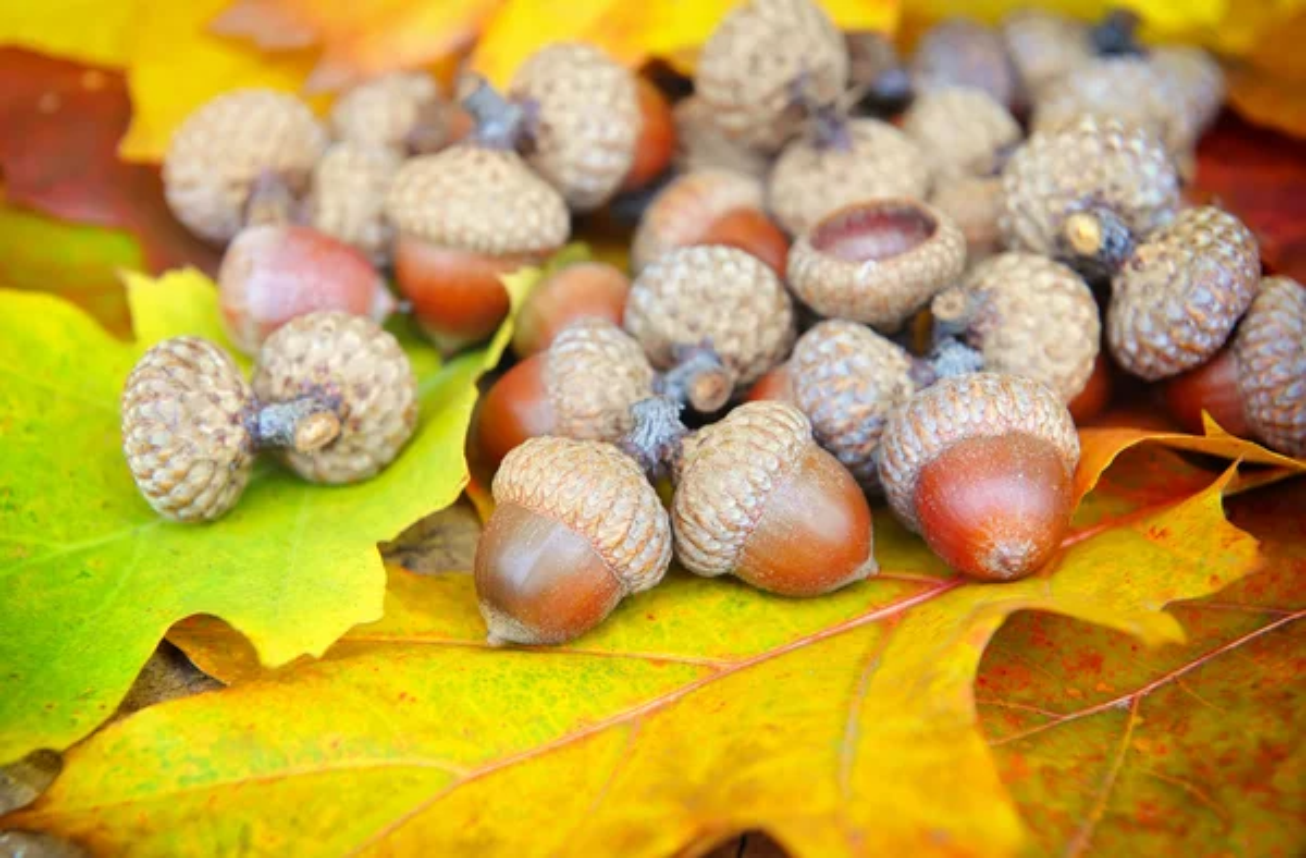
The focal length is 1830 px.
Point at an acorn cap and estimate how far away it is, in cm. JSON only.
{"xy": [965, 423], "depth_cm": 15.5}
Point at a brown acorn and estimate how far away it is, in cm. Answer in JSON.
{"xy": [567, 541], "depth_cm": 15.2}
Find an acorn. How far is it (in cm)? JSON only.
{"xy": [471, 225], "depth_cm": 18.3}
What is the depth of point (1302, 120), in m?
0.199
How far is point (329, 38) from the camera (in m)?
0.205
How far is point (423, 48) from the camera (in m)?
0.206
